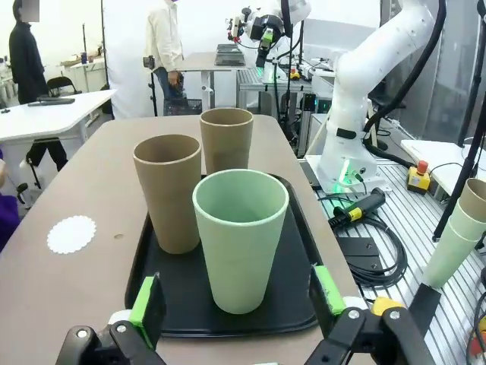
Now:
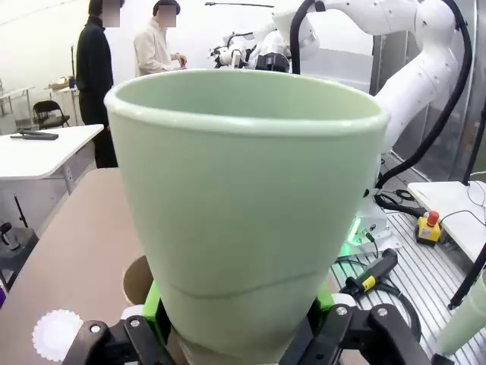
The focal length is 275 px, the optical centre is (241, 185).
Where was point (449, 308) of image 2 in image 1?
[433, 241]
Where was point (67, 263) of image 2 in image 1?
[84, 184]
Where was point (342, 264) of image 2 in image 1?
[332, 200]
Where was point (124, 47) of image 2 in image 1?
[135, 23]
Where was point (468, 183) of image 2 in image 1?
[462, 145]
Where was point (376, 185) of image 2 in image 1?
[363, 129]
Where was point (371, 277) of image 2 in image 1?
[358, 209]
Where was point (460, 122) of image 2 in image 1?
[465, 97]
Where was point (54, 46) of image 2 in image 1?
[65, 25]
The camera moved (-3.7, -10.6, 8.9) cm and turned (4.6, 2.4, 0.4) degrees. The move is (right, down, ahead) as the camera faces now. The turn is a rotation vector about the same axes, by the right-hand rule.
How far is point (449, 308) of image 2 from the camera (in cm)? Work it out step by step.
In image 1: (433, 241)
Lens distortion: too large to triangulate
Depth ≈ 43.9 cm
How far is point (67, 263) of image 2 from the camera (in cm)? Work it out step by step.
In image 1: (84, 184)
Lens distortion: too large to triangulate
Depth ≈ 43.8 cm
